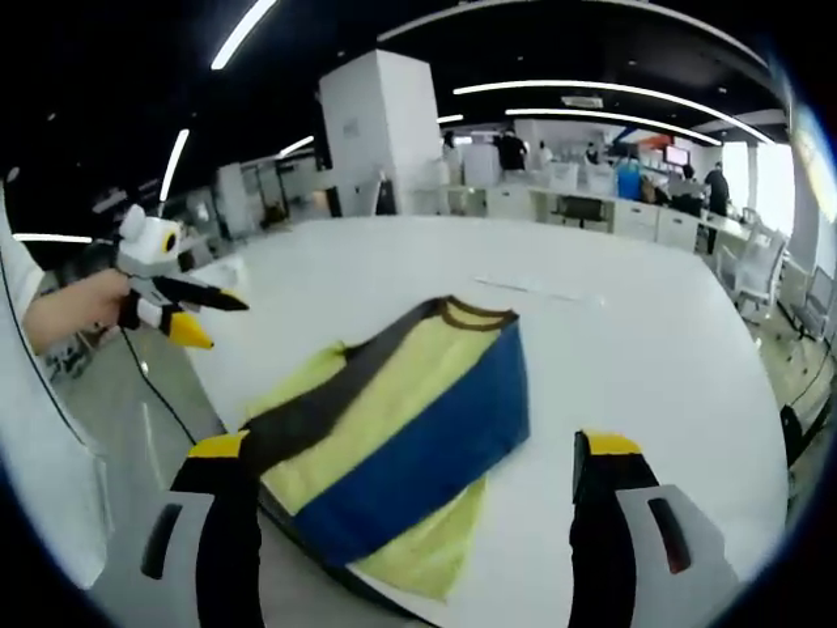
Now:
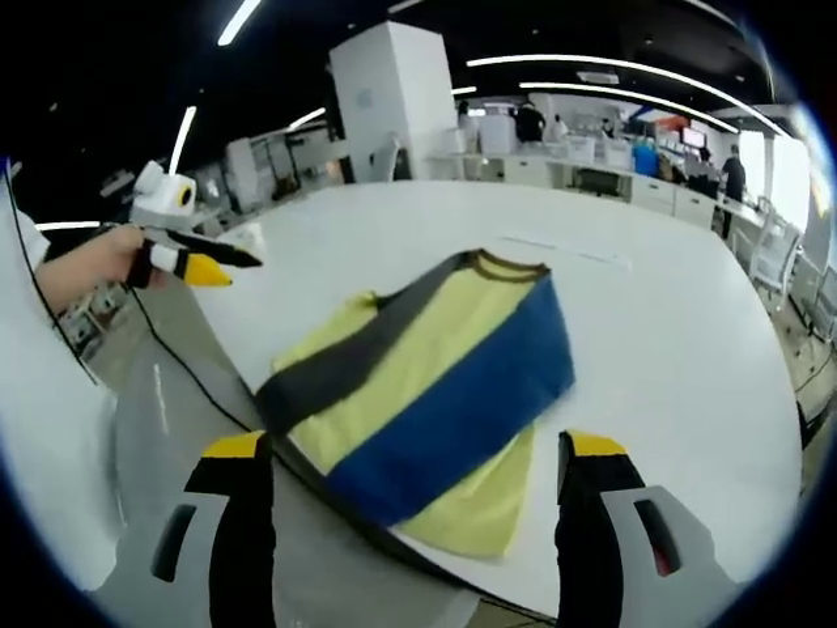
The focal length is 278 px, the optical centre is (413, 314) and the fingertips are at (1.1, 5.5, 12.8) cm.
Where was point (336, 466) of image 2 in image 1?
[302, 509]
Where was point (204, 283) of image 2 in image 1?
[187, 344]
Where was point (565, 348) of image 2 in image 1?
[524, 401]
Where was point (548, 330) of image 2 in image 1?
[509, 381]
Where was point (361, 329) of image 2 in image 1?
[329, 379]
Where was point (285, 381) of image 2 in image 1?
[259, 427]
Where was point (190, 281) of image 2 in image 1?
[174, 340]
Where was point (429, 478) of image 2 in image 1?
[384, 524]
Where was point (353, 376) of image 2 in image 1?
[320, 425]
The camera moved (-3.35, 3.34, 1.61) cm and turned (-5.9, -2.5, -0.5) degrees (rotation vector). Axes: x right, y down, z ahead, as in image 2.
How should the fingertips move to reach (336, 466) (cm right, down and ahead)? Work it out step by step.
Same point in image 1: (302, 509)
Lens distortion: too large to triangulate
Depth by eye ≈ 23.1 cm
Right of the camera ≈ -7.4 cm
Down from the camera ≈ 14.6 cm
From the fingertips = (right, down, depth) - fingertips = (-7.4, 14.6, 23.1) - (1.1, 5.5, 12.8) = (-8.5, 9.1, 10.3) cm
Between the fingers? no
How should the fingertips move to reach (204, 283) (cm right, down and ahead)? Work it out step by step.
Same point in image 1: (187, 344)
Lens distortion: too large to triangulate
Depth by eye ≈ 20.1 cm
Right of the camera ≈ -19.1 cm
Down from the camera ≈ -2.9 cm
From the fingertips = (right, down, depth) - fingertips = (-19.1, -2.9, 20.1) - (1.1, 5.5, 12.8) = (-20.2, -8.4, 7.3) cm
Between the fingers? no
